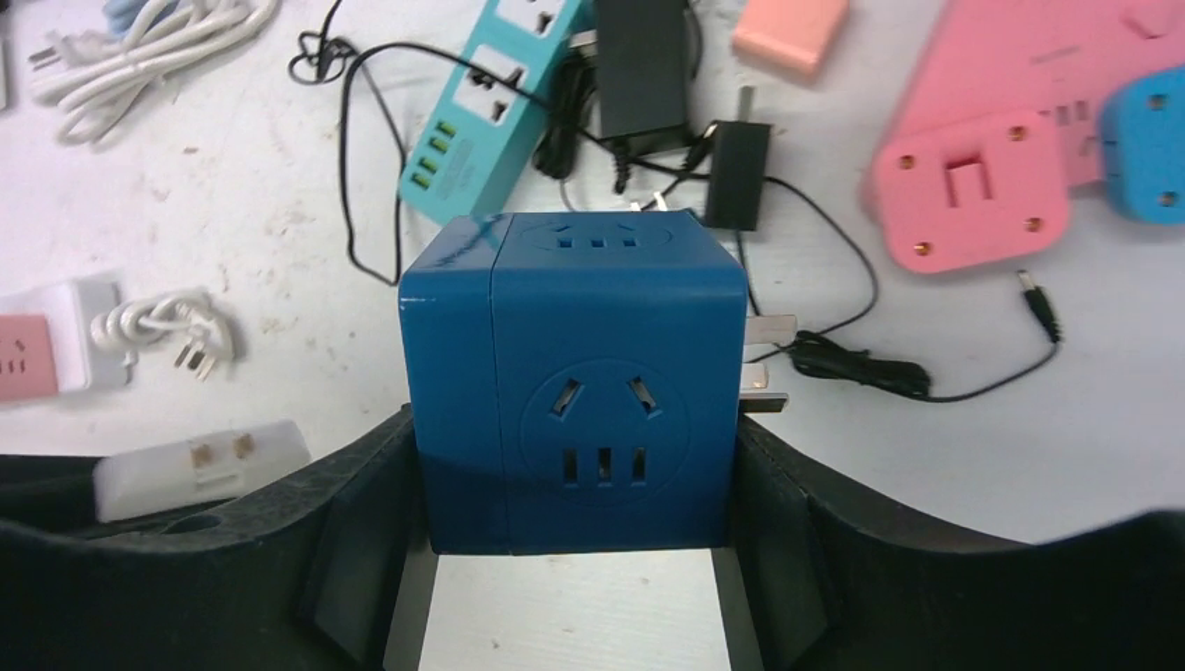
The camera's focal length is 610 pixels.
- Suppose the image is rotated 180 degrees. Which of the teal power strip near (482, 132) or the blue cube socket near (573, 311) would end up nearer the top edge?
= the blue cube socket
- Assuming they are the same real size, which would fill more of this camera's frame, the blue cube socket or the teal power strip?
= the blue cube socket
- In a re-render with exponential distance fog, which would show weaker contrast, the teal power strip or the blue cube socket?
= the teal power strip
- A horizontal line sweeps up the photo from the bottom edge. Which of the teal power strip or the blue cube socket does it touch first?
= the blue cube socket
